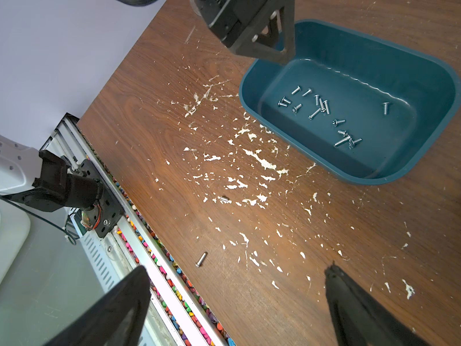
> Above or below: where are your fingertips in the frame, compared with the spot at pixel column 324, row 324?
The fingertips appear above the spot at pixel column 324, row 324 in the frame.
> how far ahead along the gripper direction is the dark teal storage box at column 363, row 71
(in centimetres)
Close to 26 cm.
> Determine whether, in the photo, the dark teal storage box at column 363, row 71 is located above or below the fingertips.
The dark teal storage box at column 363, row 71 appears above the fingertips in the photo.
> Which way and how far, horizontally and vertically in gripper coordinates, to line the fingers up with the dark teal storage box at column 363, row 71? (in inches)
It's 7 in right and 3 in up in the gripper's frame.
